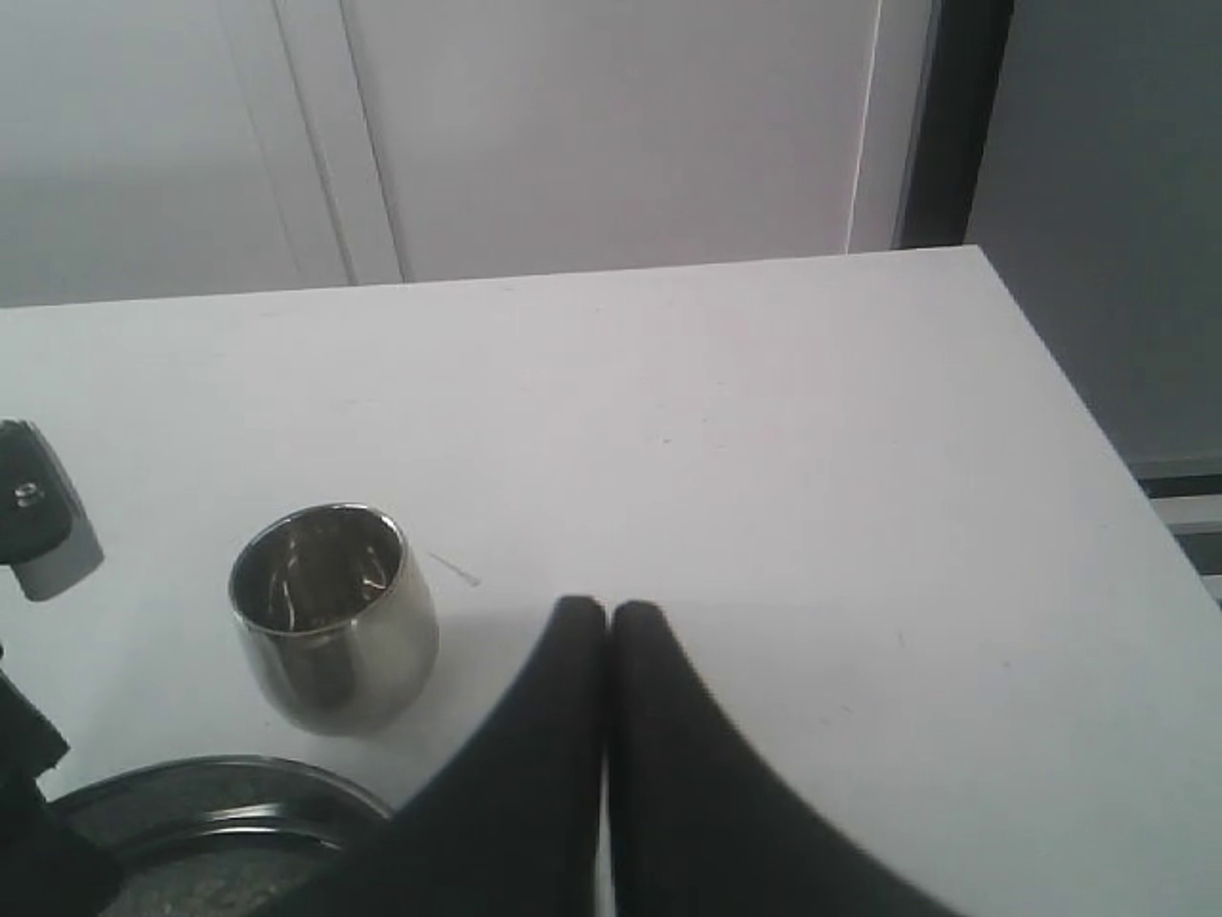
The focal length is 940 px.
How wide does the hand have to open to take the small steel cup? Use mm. 72 millimetres.
